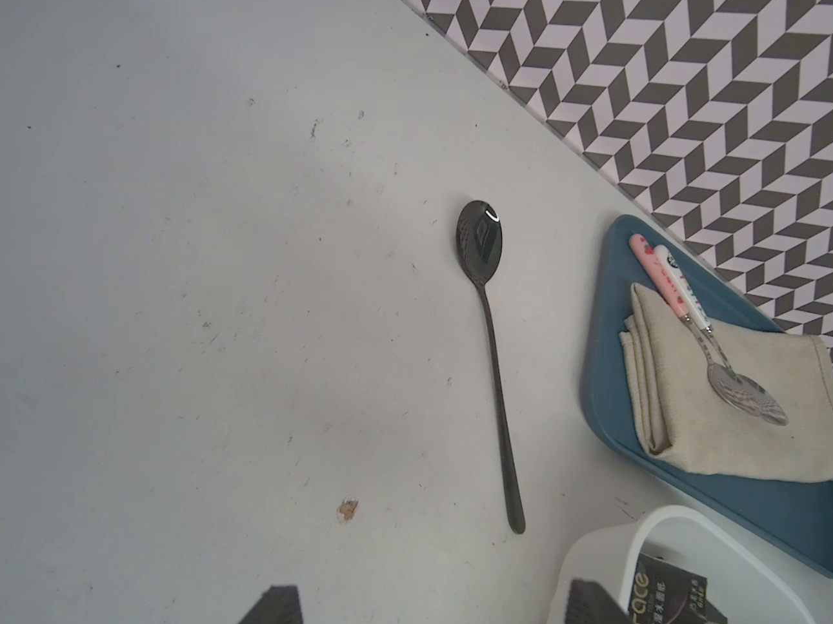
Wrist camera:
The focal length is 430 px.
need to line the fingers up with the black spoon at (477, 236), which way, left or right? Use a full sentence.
From the hand's current position, the black spoon at (477, 236) is to the right.

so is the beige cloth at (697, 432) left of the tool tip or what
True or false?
false

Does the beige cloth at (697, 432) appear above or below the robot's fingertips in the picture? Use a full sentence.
In the picture, the beige cloth at (697, 432) is above the robot's fingertips.

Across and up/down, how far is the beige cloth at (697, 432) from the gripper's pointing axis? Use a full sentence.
The in-plane displacement from the gripper axis to the beige cloth at (697, 432) amounts to 21.8 centimeters right and 11.5 centimeters down.

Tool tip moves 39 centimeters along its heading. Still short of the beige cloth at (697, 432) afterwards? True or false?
false

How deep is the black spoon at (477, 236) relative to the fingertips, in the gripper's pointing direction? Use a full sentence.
The along-axis distance from the fingertips to the black spoon at (477, 236) works out to 25.3 centimeters.

